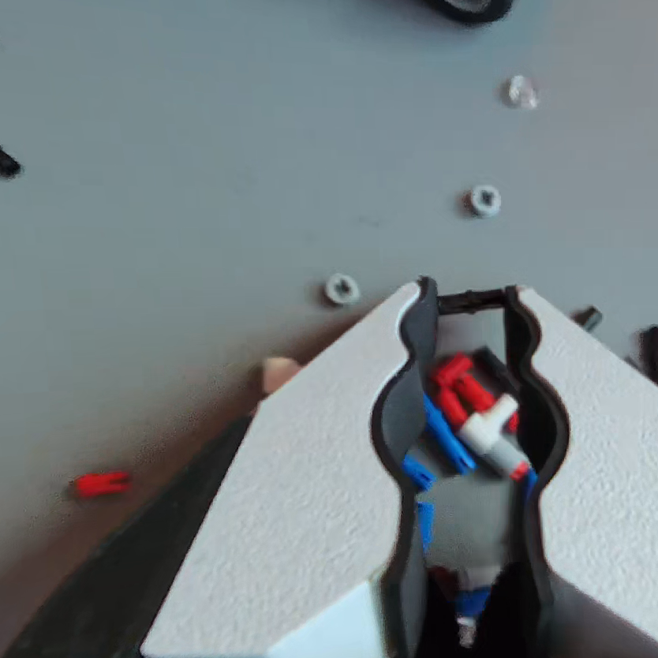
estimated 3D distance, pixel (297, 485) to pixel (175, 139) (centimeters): 12.7
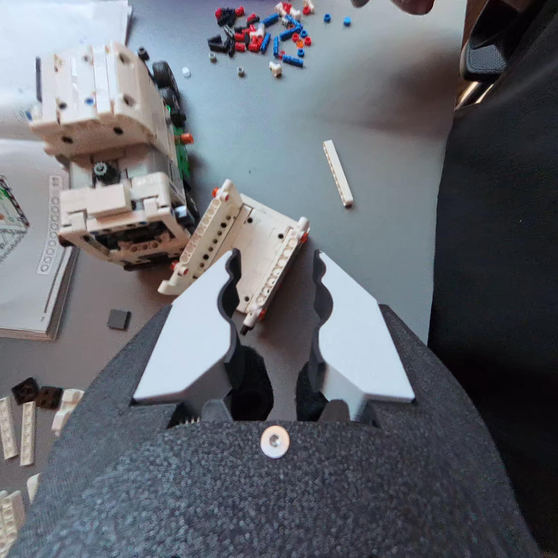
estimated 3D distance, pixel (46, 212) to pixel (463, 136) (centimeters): 39.7
